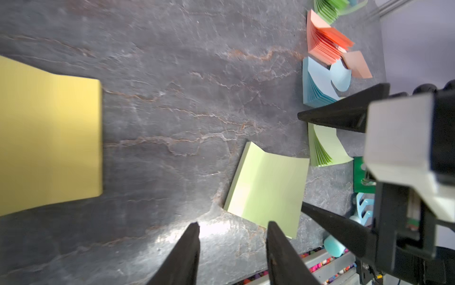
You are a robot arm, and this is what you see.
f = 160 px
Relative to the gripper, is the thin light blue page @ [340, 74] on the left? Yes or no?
no

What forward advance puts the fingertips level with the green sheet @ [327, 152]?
14.9 cm or so.

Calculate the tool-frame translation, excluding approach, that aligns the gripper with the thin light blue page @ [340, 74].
Move the gripper 24.6 cm right and 5.0 cm up.

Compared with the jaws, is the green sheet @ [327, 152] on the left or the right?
The answer is right.

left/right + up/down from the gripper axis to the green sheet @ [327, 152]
The in-plane displacement from the gripper axis to the green sheet @ [327, 152] amounts to 15.1 cm right and 3.9 cm down.

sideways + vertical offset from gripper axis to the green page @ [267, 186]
In the tool frame, pointing the fingers straight at the green page @ [267, 186] calls for a shift of 4.2 cm right and 3.3 cm down.

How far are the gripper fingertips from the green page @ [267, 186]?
9.1 cm away.

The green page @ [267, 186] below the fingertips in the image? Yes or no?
No.

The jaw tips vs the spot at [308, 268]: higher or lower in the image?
The jaw tips are higher in the image.

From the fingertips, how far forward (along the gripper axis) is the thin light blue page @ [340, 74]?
31.4 cm or so.

